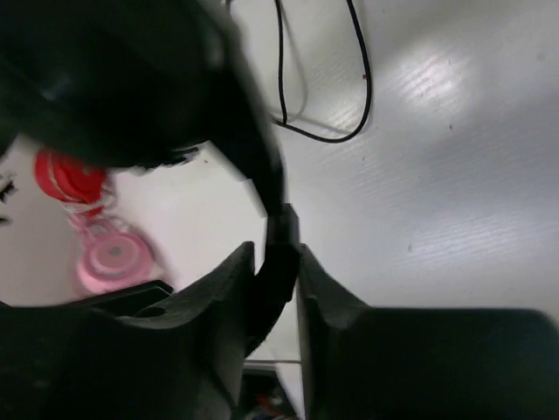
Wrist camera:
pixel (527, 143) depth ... 20.2 centimeters.
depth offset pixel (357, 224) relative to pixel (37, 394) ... 26.9 centimeters.
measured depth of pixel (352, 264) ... 31.8 centimeters.
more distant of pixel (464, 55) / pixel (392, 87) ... Pixel (392, 87).
